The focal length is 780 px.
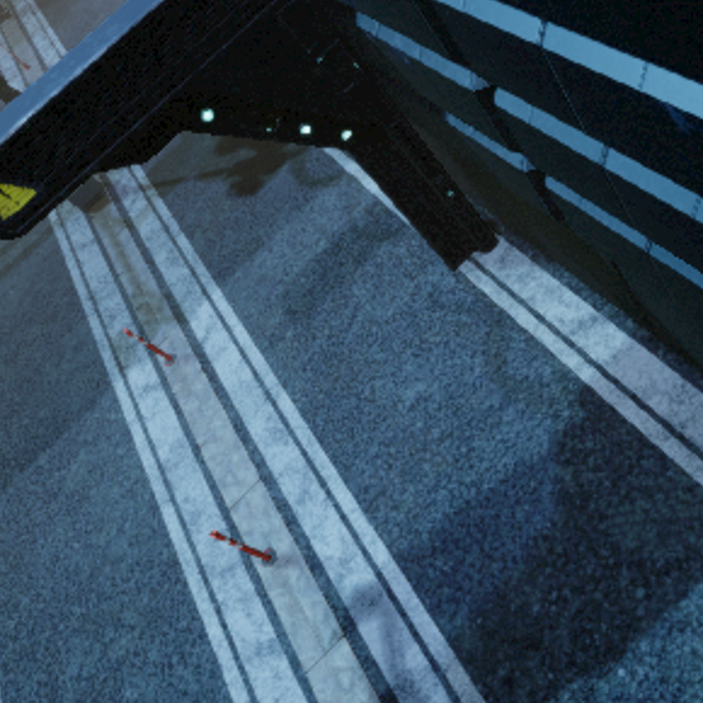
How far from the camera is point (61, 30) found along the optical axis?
24719mm

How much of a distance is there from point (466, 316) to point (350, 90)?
324 cm

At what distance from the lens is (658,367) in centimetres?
782

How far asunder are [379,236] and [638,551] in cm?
608

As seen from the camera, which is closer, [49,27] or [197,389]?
[197,389]

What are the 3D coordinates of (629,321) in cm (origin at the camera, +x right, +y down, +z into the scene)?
(313, -34, 829)

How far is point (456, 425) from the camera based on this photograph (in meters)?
9.03

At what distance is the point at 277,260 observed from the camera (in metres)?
12.6

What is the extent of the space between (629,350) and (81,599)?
778cm

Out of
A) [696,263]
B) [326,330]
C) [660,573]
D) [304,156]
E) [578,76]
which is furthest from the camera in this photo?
[304,156]

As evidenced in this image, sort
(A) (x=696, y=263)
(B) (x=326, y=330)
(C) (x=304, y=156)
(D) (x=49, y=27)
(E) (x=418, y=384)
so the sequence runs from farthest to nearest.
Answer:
(D) (x=49, y=27) > (C) (x=304, y=156) > (B) (x=326, y=330) > (E) (x=418, y=384) > (A) (x=696, y=263)

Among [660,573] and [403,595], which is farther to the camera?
[403,595]

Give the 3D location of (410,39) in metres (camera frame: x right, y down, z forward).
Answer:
(0.49, -2.52, 6.04)

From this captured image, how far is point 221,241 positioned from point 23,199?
6490 millimetres

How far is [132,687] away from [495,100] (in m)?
8.10

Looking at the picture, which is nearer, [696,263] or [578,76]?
[578,76]

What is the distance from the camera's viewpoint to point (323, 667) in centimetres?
857

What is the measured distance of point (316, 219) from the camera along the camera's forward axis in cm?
1257

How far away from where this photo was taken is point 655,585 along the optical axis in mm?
6875

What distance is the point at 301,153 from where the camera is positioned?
45.2 ft

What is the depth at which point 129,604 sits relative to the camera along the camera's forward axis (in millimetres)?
10716

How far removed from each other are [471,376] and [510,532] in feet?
6.50

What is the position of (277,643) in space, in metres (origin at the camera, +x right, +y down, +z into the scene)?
(-0.69, 3.12, 9.12)
